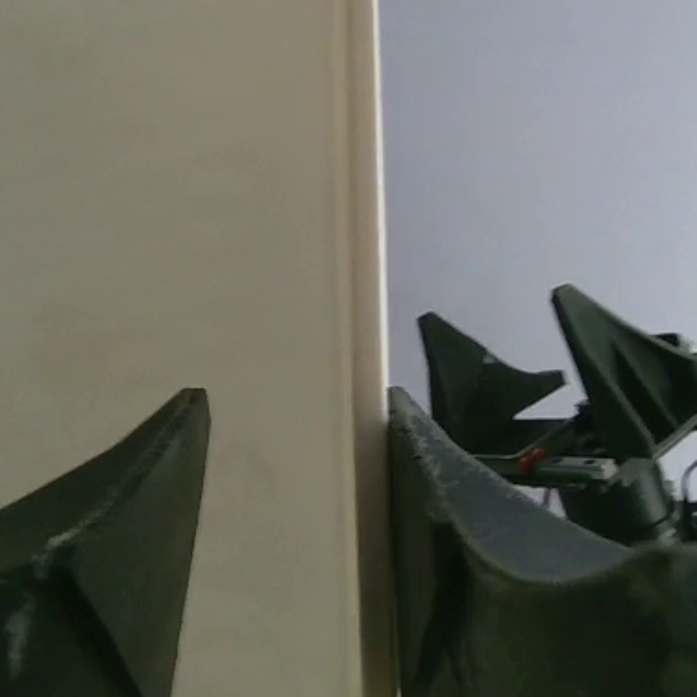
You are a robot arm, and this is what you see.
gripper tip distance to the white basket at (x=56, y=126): 5.0 in
